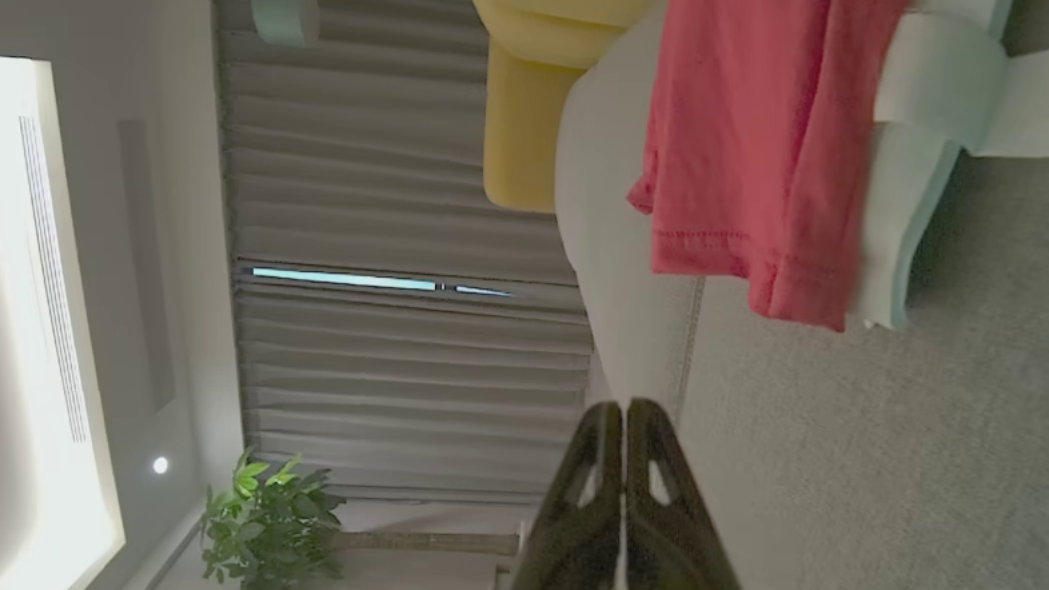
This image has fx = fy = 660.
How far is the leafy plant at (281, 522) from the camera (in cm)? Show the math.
Real size ≈ 77.2 cm
Edges: (219, 582), (325, 480)
Size in the image = √((325 - 219)² + (582 - 480)²) = 147 px
Distance from the camera = focal length · real size / size in the image = 660 · 77.2 / 147 = 346.6 cm
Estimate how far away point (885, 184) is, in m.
0.165
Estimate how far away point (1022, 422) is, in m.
0.146
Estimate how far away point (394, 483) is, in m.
4.223
